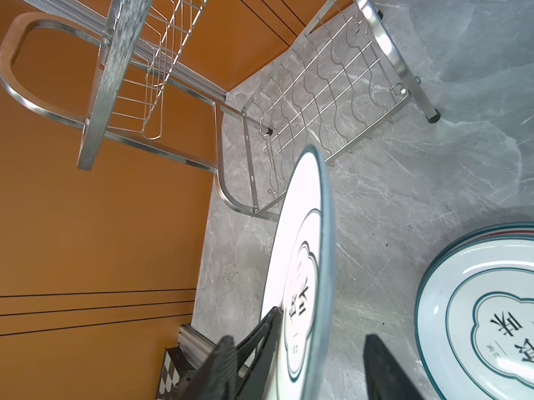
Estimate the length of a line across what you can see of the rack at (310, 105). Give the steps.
Actual size: about 48.5 cm
Edges: (31, 110), (435, 110)
Size in pixels = 435 - 31 = 404 px
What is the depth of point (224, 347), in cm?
8.3
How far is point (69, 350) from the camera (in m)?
0.573
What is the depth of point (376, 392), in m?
0.084
